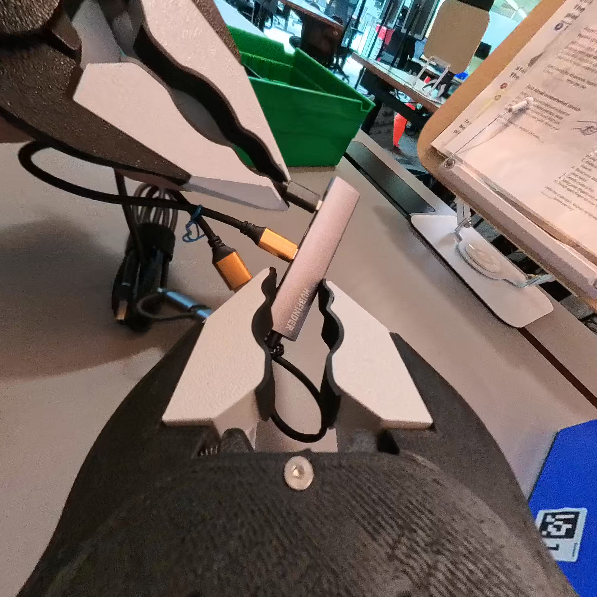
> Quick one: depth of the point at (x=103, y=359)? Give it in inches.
6.2 in
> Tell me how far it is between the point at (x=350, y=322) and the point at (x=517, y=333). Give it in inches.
13.8 in
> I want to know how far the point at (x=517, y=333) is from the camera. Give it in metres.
0.325 m
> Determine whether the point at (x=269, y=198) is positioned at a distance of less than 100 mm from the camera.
no
